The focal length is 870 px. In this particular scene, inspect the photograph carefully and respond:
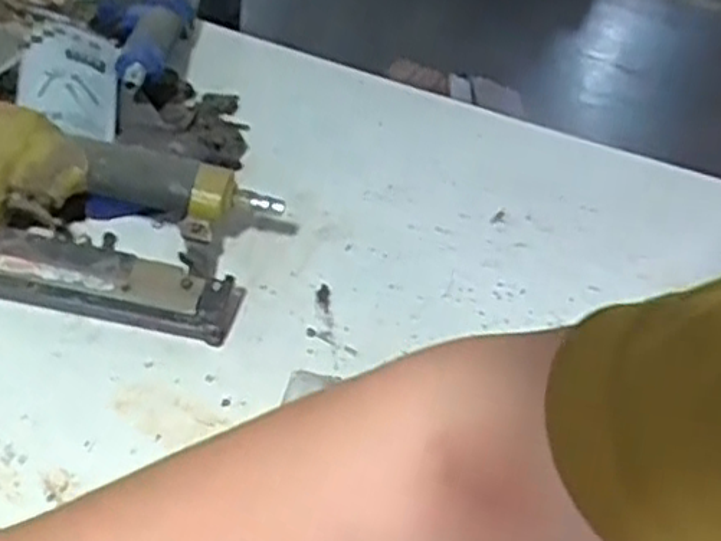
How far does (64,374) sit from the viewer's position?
1.689 feet

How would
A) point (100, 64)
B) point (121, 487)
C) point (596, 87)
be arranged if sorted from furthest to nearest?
point (596, 87)
point (100, 64)
point (121, 487)

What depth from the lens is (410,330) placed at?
584 millimetres

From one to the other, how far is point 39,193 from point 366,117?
36.9cm

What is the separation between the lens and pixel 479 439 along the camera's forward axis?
264mm

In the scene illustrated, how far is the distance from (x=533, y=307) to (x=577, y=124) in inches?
75.32

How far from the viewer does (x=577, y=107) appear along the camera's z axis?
7.839 ft

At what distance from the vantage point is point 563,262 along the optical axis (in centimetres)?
65.6

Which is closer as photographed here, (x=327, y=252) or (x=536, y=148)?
(x=327, y=252)

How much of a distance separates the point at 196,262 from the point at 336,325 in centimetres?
10.3

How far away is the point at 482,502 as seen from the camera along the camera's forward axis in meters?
0.270

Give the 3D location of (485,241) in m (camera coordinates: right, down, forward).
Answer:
(0.096, -0.023, 0.668)

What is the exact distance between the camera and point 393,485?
0.897 ft

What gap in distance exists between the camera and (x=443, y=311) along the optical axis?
601 millimetres

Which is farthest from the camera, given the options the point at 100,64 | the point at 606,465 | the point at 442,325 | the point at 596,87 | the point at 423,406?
the point at 596,87

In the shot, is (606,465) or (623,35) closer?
(606,465)

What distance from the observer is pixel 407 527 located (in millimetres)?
277

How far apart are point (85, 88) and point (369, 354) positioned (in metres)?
0.307

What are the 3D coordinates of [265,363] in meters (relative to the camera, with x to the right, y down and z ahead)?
(-0.059, 0.058, 0.542)

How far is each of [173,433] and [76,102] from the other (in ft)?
0.951

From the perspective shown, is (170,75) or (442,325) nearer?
(442,325)

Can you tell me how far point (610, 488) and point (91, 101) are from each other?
0.540 metres

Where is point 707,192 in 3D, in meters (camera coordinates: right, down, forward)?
(0.295, -0.067, 0.738)
